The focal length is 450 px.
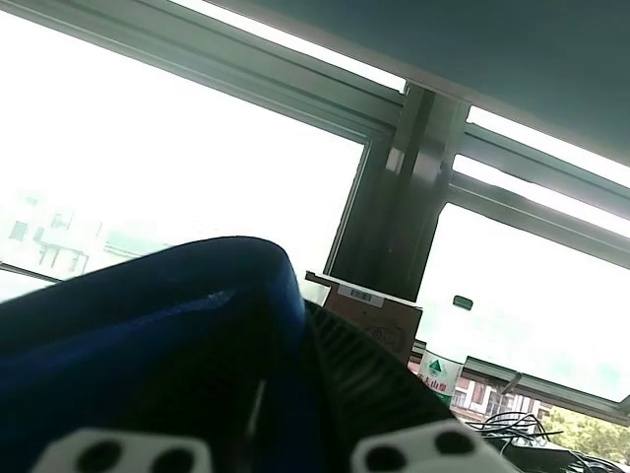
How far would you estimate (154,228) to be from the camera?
124.0cm

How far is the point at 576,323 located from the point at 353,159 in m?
0.78

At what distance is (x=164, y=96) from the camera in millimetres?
1242

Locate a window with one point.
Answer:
(176, 177)

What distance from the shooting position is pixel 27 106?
120.2 centimetres

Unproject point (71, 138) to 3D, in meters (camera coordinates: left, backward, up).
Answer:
(0.650, -1.216, 0.250)

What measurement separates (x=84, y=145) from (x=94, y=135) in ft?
0.12

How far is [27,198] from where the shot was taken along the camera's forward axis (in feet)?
3.96

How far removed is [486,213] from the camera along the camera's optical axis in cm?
122.5

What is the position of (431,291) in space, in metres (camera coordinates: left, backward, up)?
(-0.327, -1.220, -0.164)

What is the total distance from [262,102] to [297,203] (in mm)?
296

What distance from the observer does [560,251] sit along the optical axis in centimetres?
126.3

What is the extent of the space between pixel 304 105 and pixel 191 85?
32.0 centimetres

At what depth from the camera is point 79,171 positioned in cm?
121.9

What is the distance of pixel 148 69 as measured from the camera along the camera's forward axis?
1.24m
